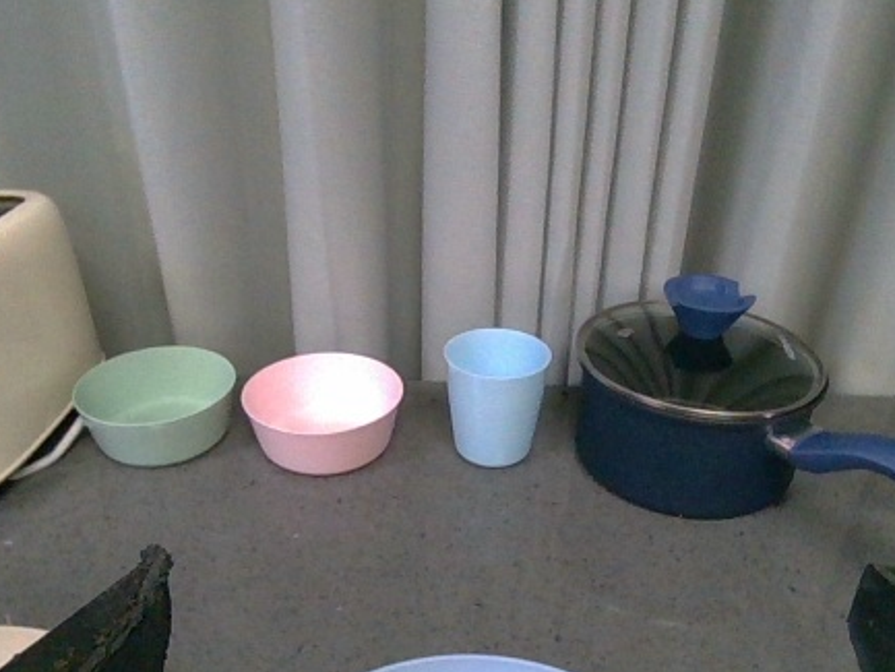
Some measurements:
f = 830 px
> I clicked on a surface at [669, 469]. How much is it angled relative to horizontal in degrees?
85
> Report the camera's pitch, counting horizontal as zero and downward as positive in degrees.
26
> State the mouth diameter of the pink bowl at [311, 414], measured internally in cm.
10.6
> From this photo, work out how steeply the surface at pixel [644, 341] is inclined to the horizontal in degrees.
1
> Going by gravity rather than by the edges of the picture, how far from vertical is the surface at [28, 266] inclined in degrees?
3
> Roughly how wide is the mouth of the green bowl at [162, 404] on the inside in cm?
10.6
